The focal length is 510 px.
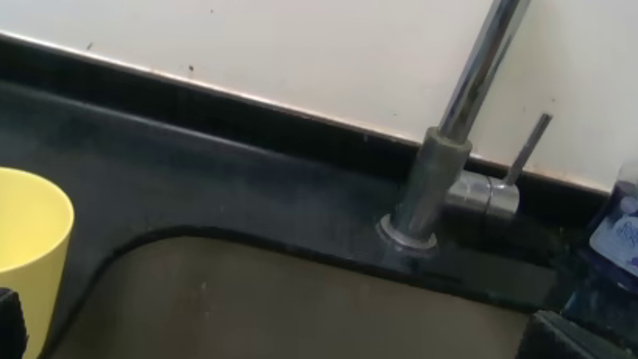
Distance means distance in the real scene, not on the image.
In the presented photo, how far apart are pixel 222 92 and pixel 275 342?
25.0 centimetres

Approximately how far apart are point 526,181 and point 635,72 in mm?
133

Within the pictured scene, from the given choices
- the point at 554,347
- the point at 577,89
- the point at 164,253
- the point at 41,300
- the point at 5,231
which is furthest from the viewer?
the point at 577,89

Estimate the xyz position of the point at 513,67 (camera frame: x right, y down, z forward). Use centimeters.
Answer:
(17.4, -10.1, 47.2)

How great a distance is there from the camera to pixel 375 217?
1.466ft

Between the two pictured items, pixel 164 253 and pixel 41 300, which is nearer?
pixel 41 300

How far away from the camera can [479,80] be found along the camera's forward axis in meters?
0.37

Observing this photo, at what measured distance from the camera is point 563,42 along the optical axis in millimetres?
463

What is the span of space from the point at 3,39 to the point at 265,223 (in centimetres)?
30.4

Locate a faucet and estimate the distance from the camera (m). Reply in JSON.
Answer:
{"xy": [492, 52], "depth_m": 0.365}

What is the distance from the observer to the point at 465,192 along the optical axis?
1.305 ft

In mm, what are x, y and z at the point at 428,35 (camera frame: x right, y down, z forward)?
(95, -128, 456)

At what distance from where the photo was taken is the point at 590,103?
1.610ft

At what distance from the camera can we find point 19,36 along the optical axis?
0.45 m

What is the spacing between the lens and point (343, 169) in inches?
19.78

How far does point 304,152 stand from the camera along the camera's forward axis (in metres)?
0.49

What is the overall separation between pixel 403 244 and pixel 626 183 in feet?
0.72

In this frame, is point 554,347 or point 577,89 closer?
point 554,347
